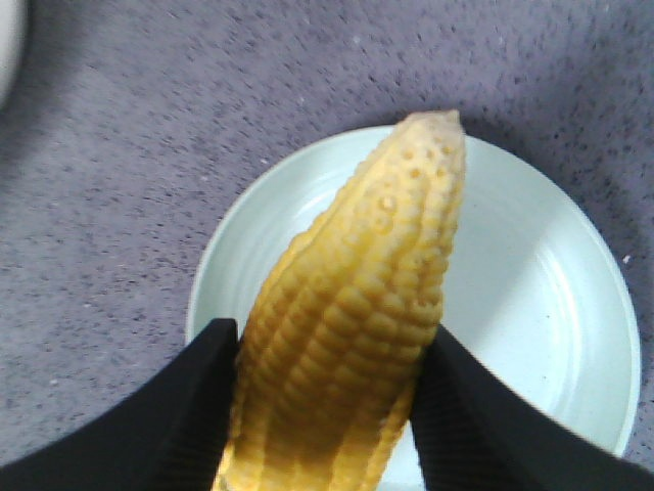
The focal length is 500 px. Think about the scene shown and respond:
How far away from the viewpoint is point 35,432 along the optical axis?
0.989ft

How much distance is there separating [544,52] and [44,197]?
0.946 ft

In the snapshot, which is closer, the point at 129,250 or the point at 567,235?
the point at 567,235

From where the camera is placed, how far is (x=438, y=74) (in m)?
0.25

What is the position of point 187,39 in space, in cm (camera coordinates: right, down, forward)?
(-8.1, -10.9, 28.9)

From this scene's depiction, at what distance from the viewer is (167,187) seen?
285mm

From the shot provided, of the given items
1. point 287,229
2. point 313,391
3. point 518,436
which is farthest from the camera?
point 287,229

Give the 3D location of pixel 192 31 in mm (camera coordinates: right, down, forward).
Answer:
(-78, -114, 288)

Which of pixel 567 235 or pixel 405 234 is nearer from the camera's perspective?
pixel 405 234

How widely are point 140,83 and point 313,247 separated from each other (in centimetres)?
23.9

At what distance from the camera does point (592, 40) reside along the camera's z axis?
0.23m

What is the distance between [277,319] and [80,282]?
9.44 inches

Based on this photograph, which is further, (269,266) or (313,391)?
(269,266)

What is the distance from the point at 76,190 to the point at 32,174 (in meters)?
0.04

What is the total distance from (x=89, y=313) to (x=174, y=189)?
0.291 feet

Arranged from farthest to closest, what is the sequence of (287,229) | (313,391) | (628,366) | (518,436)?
(287,229) > (628,366) > (313,391) > (518,436)

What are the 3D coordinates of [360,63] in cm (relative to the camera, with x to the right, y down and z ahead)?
(1.5, -8.6, 25.9)

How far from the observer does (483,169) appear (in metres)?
0.22

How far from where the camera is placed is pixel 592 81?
233 mm

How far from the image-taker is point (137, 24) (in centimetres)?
29.9

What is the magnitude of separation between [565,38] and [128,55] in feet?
0.78

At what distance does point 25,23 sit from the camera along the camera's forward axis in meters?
0.31

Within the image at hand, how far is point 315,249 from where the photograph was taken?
0.325 feet
